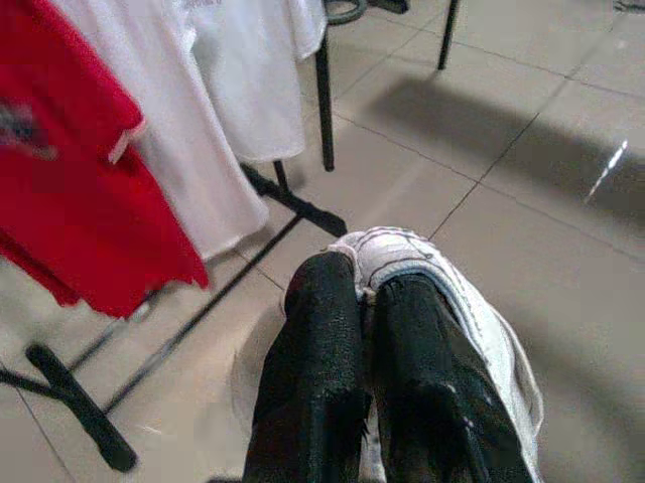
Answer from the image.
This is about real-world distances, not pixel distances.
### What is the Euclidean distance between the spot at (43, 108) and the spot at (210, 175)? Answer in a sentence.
The distance of the spot at (43, 108) from the spot at (210, 175) is about 24.6 cm.

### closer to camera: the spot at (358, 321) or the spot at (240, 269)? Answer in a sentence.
Between the spot at (358, 321) and the spot at (240, 269), the lens is nearest to the spot at (358, 321).

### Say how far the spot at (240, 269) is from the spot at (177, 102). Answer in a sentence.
A string stretched from the spot at (240, 269) to the spot at (177, 102) would measure 46.7 cm.

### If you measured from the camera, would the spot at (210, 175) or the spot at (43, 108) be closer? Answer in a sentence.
Of the spot at (210, 175) and the spot at (43, 108), the camera is closer to the spot at (43, 108).

